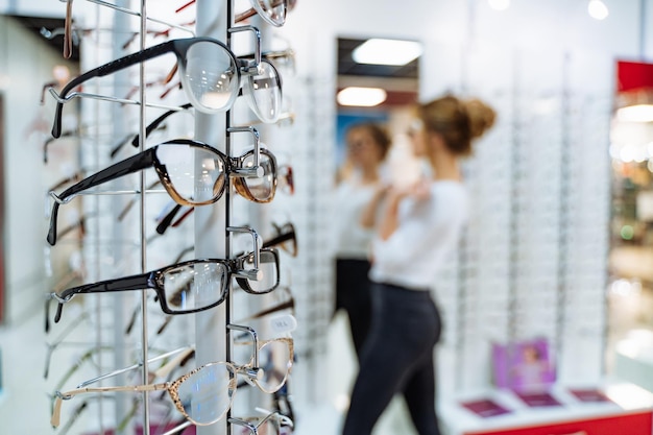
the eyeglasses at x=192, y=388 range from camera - 55.8 cm.
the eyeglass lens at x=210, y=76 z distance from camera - 53.9 cm.
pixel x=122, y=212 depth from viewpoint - 80.6 cm.
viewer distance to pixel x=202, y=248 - 57.4 cm.
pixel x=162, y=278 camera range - 53.5 cm.
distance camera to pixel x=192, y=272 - 55.3 cm.
